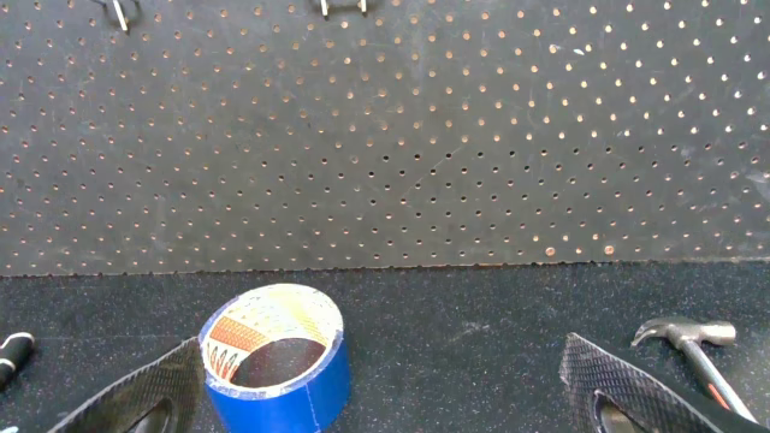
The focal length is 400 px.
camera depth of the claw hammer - 26 cm
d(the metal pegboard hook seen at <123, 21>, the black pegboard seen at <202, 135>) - 10 cm
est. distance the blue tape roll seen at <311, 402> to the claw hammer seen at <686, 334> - 25 cm
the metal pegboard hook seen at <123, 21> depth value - 30 cm
